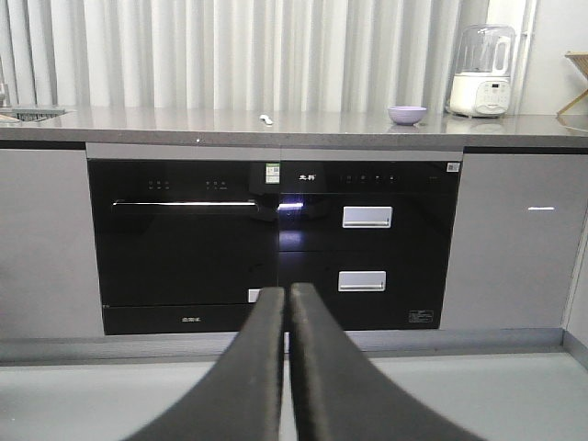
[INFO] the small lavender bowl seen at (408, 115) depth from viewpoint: 5 feet
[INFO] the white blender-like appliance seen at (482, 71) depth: 6 feet
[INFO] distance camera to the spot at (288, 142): 5 feet
